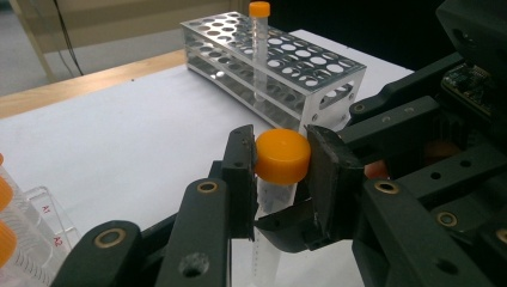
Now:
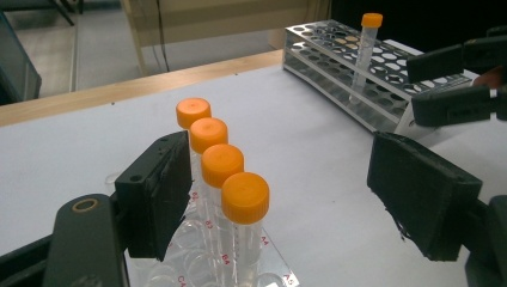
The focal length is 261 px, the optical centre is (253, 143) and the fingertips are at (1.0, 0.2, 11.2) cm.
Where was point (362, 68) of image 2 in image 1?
[260, 63]
